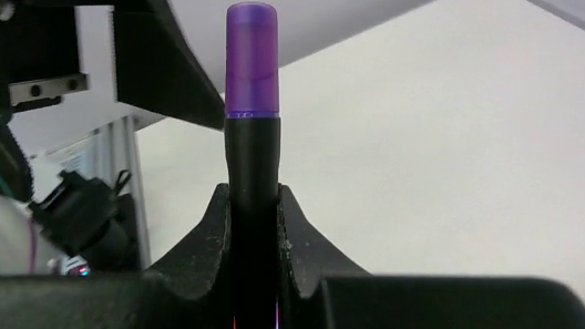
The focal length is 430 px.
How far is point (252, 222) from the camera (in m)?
0.12
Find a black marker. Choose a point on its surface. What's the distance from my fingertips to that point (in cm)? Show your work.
Where the fingertips would meet: pixel (256, 198), depth ~ 14.9 cm
Black marker: pixel (250, 36), depth ~ 11.8 cm
Ahead = object depth - fingertip depth = 11.8 - 14.9 = -3.1 cm
Right of the fingertips ~ -0.1 cm
Down from the fingertips ~ -4.8 cm
Total distance = sqrt(ahead**2 + right**2 + down**2) = sqrt((-3.1)**2 + (-0.1)**2 + (-4.8)**2) = 5.7 cm
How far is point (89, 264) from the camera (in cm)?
55.1
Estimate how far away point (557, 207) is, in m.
0.46
